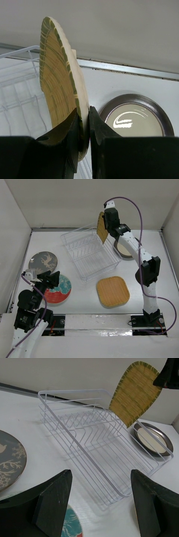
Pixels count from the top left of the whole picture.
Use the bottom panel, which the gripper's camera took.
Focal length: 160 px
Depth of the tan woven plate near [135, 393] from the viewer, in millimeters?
About 539 mm
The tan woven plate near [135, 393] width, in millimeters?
About 202 mm
